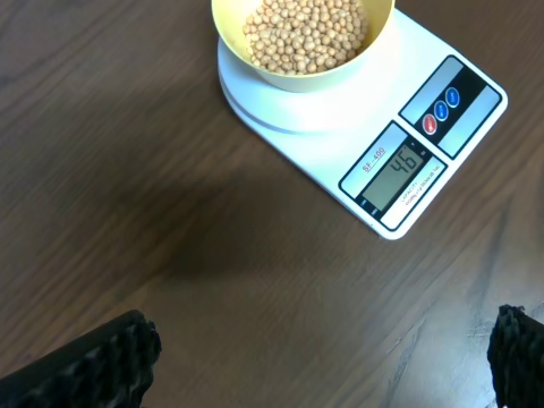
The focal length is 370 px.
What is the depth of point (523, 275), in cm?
27.4
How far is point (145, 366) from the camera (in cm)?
9.6
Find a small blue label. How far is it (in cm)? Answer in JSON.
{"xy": [452, 94], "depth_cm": 28.6}
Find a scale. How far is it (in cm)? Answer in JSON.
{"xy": [380, 135], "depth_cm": 27.9}
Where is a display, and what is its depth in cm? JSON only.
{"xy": [402, 166], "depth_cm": 27.7}
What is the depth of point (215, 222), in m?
0.294
